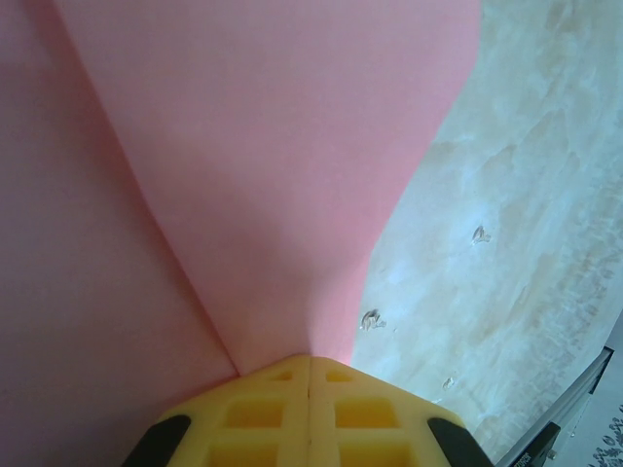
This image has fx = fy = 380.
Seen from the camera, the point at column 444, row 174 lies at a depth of 10.2 cm.
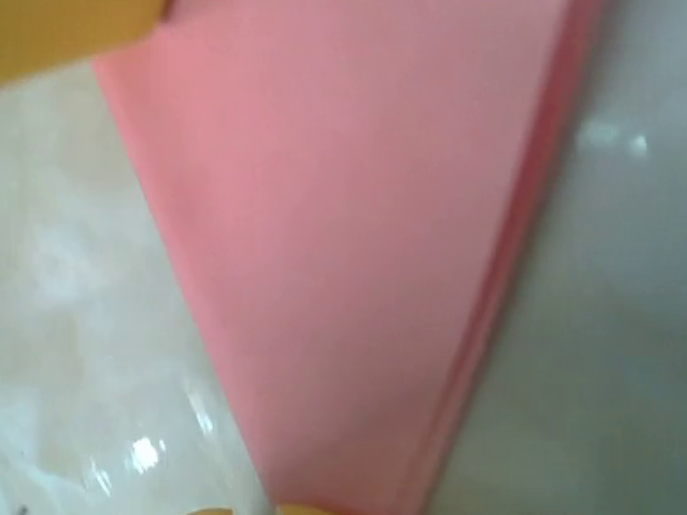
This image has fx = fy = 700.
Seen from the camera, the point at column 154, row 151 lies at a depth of 9.4 cm.
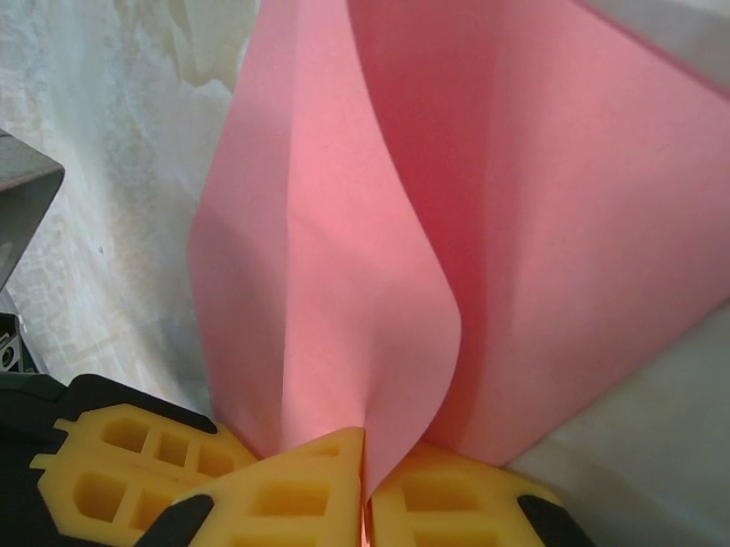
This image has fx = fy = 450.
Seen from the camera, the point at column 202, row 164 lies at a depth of 11.7 cm.
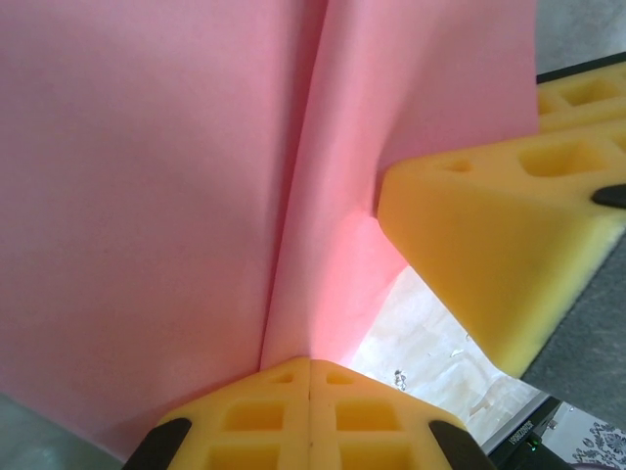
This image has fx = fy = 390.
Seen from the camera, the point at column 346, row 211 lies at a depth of 7.6 cm.
